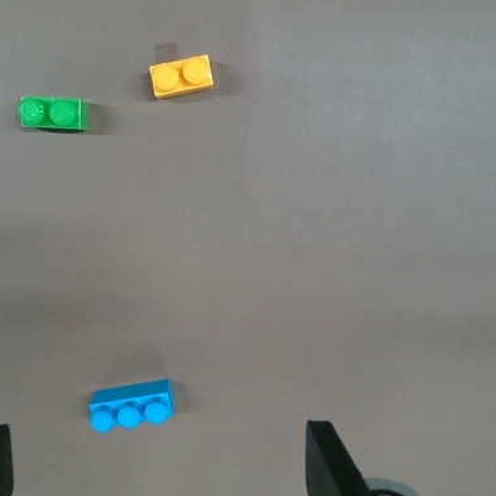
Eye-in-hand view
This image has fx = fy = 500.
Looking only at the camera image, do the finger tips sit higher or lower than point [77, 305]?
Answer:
Lower.
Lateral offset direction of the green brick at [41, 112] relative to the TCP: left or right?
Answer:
Left.
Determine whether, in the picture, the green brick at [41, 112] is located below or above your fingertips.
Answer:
Above.
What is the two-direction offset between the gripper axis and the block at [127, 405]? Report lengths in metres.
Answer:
0.067 m left / 0.166 m down.
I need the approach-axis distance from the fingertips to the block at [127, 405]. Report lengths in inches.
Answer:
16.1 in.
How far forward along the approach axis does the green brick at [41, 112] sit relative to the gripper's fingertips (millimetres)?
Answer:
364 mm.
